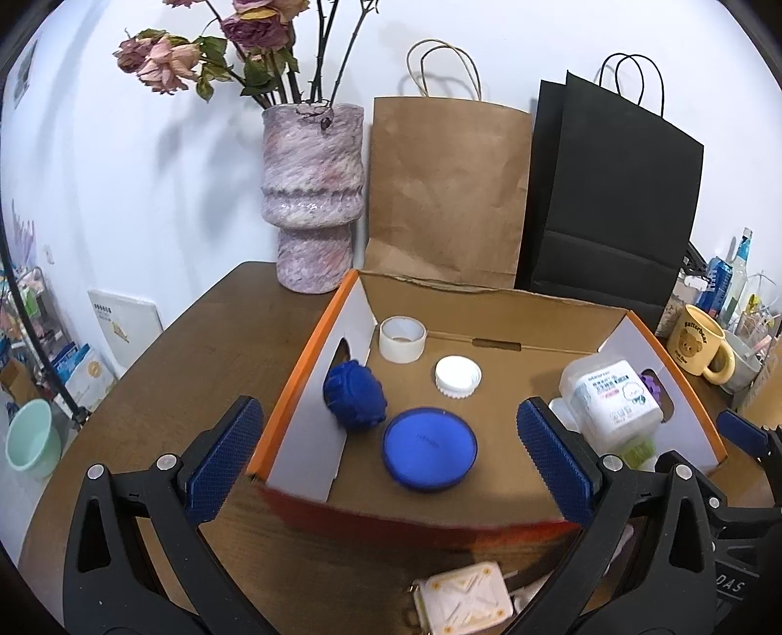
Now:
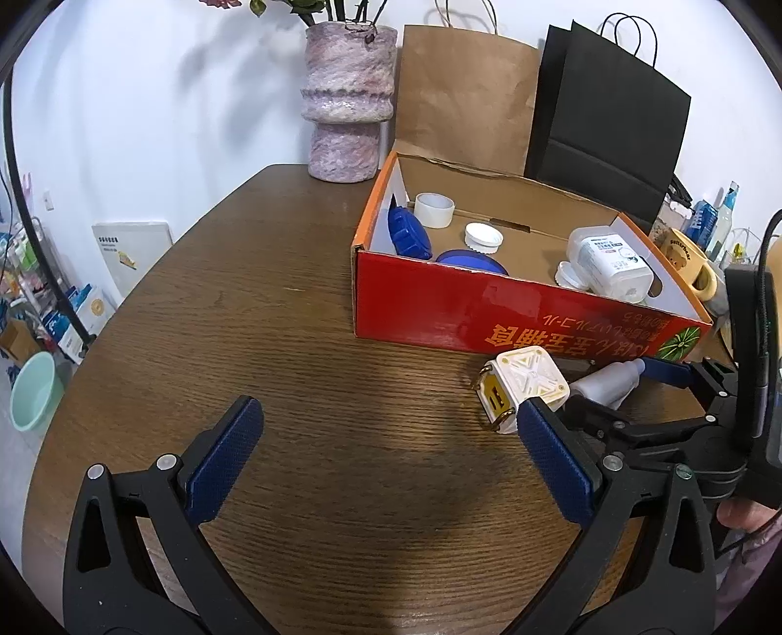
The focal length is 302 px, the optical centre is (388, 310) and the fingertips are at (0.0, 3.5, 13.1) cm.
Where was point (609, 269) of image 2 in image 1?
[607, 423]
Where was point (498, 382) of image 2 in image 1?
[422, 609]
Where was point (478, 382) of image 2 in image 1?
[411, 589]
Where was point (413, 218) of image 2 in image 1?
[362, 372]
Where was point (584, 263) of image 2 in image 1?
[578, 408]
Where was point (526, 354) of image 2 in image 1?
[467, 575]
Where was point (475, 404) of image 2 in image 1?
[408, 607]
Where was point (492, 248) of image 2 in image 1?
[467, 392]
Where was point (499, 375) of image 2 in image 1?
[423, 602]
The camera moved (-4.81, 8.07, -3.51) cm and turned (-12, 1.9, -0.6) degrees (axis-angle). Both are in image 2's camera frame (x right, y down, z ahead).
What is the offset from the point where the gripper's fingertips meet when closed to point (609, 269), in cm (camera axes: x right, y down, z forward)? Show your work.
Match in image 1: (607, 423)
Lens distortion: too large to triangulate
Depth ≈ 21.1 cm
Right of the camera ≈ 19.3 cm
Down from the camera ≈ -3.6 cm
From the fingertips = (right, down, depth) - fingertips = (19.3, -3.6, 21.1) - (0.0, 3.5, 13.1) = (19.3, -7.1, 8.0) cm
Is that point where the fingertips would close? no
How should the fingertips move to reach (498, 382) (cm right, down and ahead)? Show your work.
Match in image 1: (422, 609)
Lens distortion: too large to triangulate
Depth ≈ 15.4 cm
Right of the camera ≈ 6.0 cm
Down from the camera ≈ 3.9 cm
From the fingertips = (right, down, depth) - fingertips = (6.0, 3.9, 15.4) - (0.0, 3.5, 13.1) = (6.0, 0.4, 2.3) cm
Is that point where the fingertips would close? no
